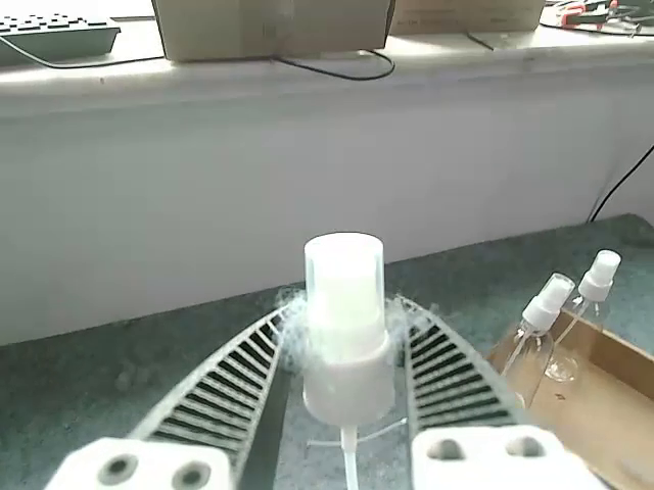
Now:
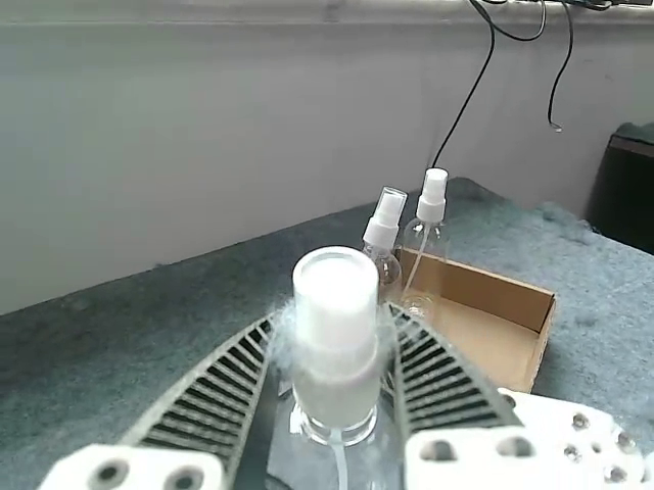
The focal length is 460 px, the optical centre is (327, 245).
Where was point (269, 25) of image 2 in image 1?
[460, 78]
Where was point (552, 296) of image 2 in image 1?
out of view
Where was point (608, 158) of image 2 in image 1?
out of view
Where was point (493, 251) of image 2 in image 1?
[653, 315]
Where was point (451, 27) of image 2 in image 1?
[651, 69]
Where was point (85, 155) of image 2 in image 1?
[288, 188]
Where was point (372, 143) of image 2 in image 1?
[540, 181]
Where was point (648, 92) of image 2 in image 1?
out of view
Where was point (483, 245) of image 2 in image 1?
[644, 306]
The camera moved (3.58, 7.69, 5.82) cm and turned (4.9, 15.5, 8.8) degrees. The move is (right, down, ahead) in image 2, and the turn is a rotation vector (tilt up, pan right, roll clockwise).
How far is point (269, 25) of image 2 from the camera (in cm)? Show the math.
Match in image 1: (460, 78)
Lens distortion: small
Corrected for the turn = (460, 78) rotated by (-4.9, -15.5, -8.8) degrees = (308, 118)
Shift in y = 118 - 25 = 93 px
Pixels from centre = 118 - 245 = -127 px
Depth = (focal length · move down - pixels from centre · move ahead) / shift = (460 · 7.69 - (-127) · 5.82) / 93 = (3537.4 - (-739.14)) / 93 = 4276.54 / 93 = 46.0 cm
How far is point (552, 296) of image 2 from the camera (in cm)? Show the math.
Match in image 1: out of view, so can't triangulate
Depth by eye ≈ 41.5 cm
